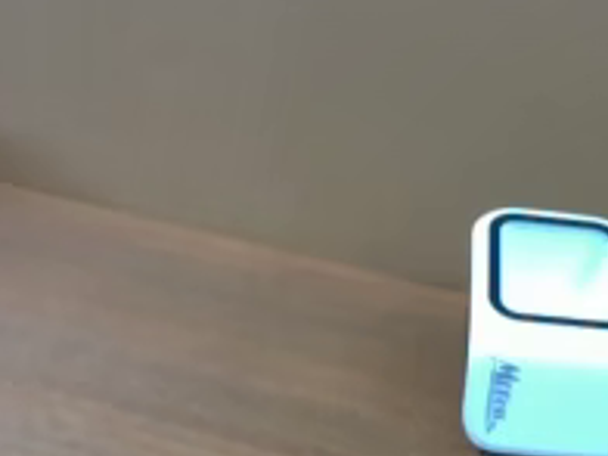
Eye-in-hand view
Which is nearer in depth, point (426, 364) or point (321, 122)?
point (426, 364)
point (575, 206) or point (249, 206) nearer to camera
point (575, 206)
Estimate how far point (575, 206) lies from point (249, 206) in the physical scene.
approx. 23.0 cm
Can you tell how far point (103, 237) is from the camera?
approx. 72.1 cm
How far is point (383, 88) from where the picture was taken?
approx. 64.4 cm
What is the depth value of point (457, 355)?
approx. 57.5 cm
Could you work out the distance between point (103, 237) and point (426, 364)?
approx. 26.5 cm
